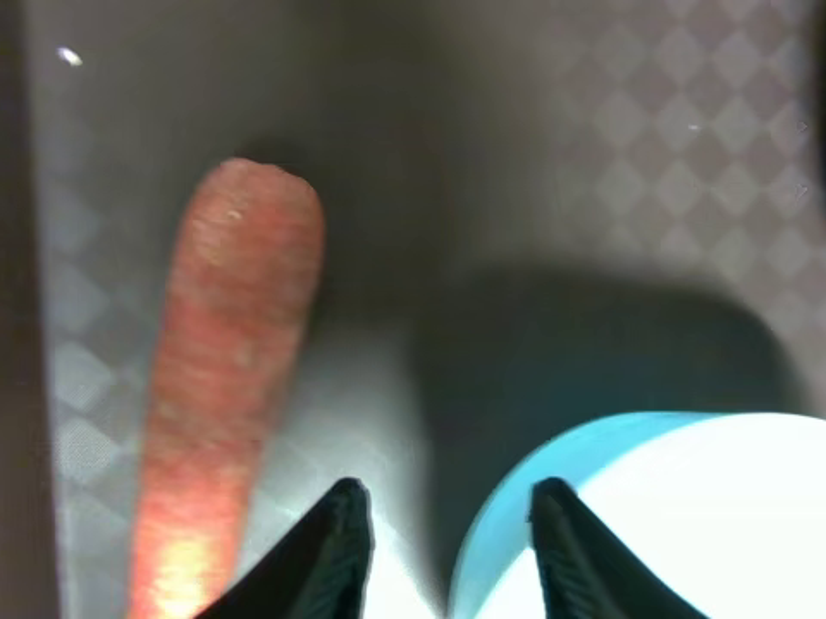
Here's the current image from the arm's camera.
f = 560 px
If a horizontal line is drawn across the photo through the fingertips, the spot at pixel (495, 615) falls below it.
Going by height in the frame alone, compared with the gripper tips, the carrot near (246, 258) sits higher.
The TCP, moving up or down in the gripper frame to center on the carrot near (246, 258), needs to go 35 mm up.
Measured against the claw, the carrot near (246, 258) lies left.
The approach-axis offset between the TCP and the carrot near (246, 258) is 26 mm.
